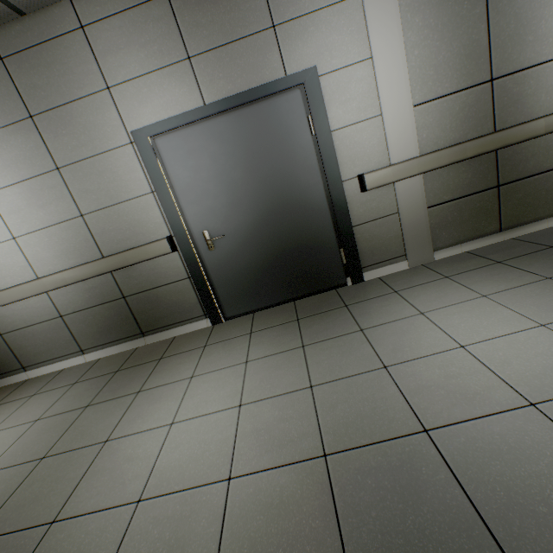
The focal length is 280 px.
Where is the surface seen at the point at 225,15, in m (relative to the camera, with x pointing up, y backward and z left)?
(2.31, -2.45, 0.45)

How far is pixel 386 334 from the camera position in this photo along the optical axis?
2.12 m

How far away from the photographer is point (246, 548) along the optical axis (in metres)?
1.10

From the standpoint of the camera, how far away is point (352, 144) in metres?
2.77

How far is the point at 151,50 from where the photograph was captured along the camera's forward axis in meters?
2.52

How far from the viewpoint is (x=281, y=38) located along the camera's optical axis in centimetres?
250

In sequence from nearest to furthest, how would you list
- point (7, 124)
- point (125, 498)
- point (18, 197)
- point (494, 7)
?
point (125, 498) < point (494, 7) < point (7, 124) < point (18, 197)

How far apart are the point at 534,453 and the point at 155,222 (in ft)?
10.7

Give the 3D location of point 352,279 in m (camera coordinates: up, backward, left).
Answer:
(-0.03, -3.17, -0.88)

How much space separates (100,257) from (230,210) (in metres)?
1.55

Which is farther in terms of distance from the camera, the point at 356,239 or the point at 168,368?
the point at 356,239

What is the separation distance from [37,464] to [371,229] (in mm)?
3459

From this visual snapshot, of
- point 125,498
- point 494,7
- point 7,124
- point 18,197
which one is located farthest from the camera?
point 18,197

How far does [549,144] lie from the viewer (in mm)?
2807

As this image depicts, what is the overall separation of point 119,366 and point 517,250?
432 cm

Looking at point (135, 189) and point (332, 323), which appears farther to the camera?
point (135, 189)

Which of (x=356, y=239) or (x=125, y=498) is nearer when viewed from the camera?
(x=125, y=498)

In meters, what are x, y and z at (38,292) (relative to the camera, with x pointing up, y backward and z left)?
(-0.18, -3.14, 2.71)

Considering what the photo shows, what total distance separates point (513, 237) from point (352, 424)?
2993 millimetres

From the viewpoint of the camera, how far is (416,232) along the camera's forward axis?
3025 millimetres

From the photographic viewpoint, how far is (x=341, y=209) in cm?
293

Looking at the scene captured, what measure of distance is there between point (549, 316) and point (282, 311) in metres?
2.14

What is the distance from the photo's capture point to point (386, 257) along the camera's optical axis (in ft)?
10.3
